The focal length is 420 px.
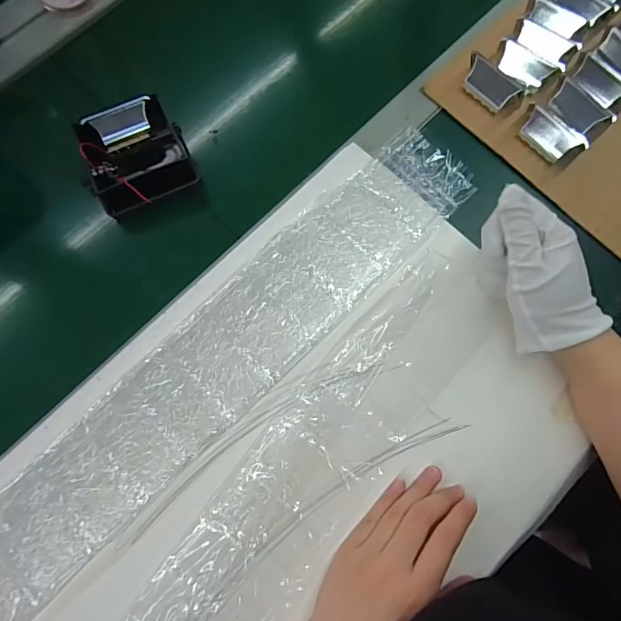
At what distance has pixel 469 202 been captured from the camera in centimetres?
39.9

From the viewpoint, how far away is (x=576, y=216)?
1.319 ft

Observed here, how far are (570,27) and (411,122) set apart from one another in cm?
18.4

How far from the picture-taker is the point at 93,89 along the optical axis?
57.9 centimetres

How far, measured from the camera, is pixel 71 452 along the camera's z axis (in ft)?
1.118

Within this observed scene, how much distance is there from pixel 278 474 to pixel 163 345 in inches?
5.70

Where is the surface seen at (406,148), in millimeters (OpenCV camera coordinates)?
(94, -159, 413)

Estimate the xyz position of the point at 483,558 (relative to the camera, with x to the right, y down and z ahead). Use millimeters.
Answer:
(134, 192, 326)

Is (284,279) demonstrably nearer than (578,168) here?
Yes

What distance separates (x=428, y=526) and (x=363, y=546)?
5.2 cm

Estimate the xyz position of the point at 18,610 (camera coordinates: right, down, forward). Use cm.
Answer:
(-22.6, 23.2, 32.5)

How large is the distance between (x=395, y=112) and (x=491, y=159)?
10.7 cm

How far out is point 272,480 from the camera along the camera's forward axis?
13.64 inches

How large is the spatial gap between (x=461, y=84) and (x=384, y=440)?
35.6 cm

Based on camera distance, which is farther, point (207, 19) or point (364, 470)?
point (207, 19)

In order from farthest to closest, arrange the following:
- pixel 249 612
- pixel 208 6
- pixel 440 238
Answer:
pixel 208 6 → pixel 440 238 → pixel 249 612

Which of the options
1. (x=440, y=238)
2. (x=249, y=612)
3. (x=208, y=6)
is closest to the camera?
(x=249, y=612)

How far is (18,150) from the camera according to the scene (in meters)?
0.529

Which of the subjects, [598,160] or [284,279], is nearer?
[284,279]

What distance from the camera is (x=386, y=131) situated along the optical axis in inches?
16.68

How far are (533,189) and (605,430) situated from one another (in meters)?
0.224

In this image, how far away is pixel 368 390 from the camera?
361 mm

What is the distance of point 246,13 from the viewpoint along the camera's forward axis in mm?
752
